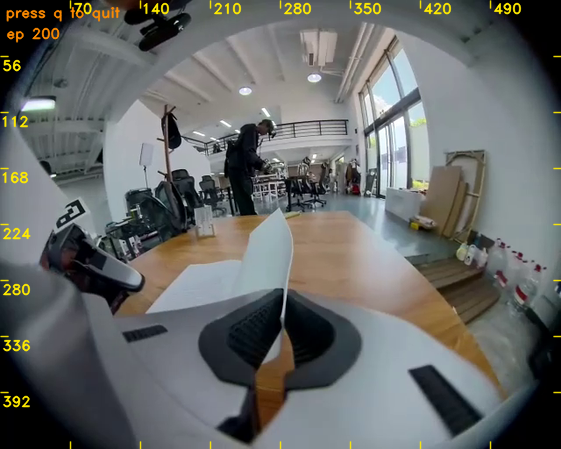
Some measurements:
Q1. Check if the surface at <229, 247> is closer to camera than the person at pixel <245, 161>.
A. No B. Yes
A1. B.

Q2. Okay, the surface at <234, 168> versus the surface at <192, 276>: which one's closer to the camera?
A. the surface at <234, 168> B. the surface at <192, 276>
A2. B.

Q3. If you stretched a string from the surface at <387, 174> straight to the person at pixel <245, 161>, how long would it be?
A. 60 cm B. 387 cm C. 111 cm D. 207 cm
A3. B.

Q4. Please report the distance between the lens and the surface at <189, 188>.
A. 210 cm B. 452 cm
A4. A.

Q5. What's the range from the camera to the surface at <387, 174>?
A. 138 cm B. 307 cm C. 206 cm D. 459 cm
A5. B.

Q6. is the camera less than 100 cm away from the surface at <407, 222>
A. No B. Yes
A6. A.

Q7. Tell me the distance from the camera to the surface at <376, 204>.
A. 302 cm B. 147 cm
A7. A.

